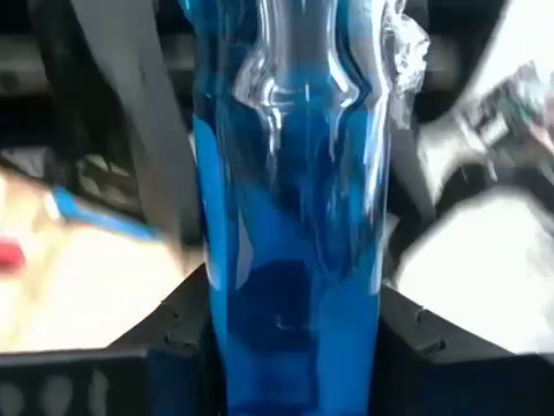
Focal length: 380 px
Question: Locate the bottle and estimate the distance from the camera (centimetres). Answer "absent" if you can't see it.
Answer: column 296, row 208, 5.9 centimetres

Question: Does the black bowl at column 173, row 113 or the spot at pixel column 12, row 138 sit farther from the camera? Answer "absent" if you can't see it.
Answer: absent

